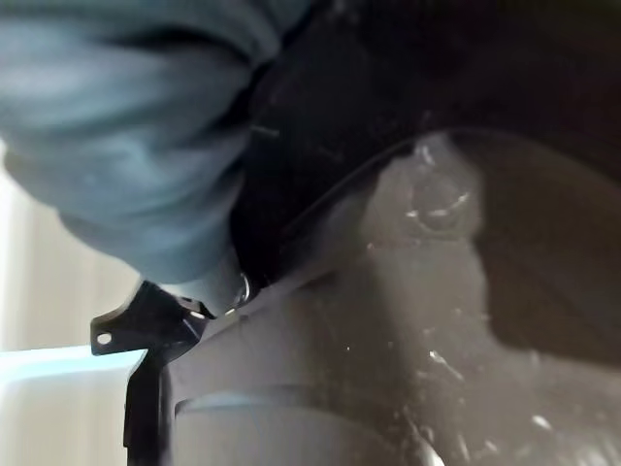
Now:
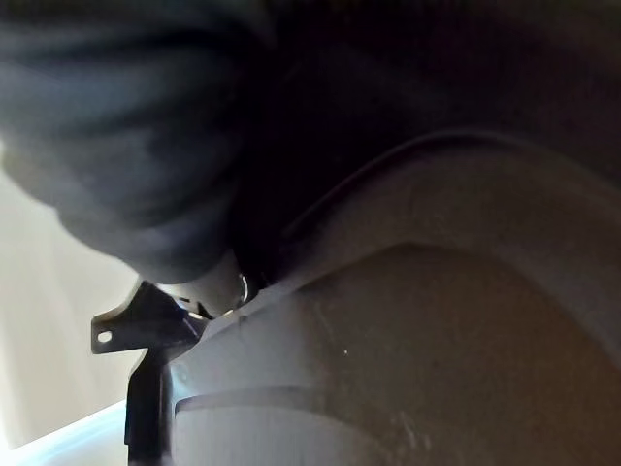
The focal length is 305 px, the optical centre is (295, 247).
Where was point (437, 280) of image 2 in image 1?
moved
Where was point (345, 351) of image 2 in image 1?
moved
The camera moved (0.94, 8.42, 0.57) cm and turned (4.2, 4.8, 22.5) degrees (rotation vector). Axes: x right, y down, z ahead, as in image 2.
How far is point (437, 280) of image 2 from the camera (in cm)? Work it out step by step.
Same point in image 1: it moved, so can't triangulate
Depth ≈ 8.9 cm
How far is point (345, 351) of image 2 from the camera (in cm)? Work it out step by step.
Same point in image 1: it moved, so can't triangulate
Depth ≈ 9.9 cm
